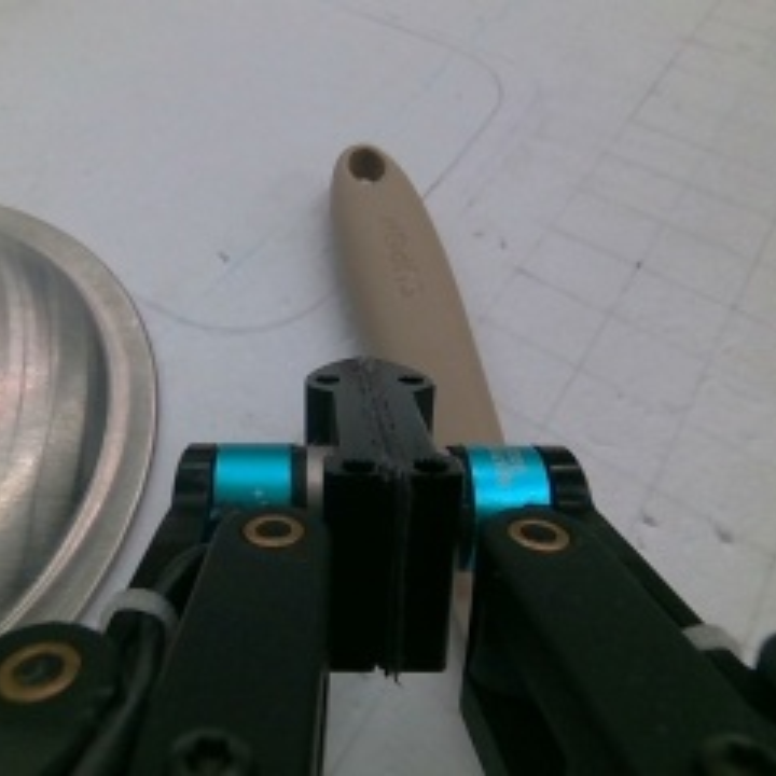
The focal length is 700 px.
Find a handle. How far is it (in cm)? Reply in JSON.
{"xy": [396, 269], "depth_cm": 15.7}
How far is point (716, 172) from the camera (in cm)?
19.7
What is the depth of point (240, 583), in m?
0.061
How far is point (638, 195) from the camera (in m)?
0.190
